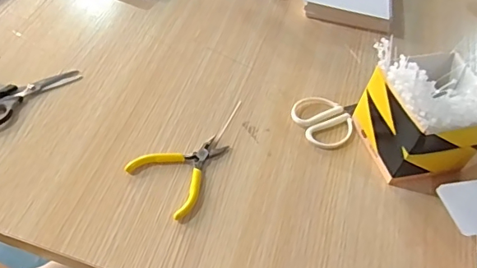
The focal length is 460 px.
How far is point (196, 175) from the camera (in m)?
0.516
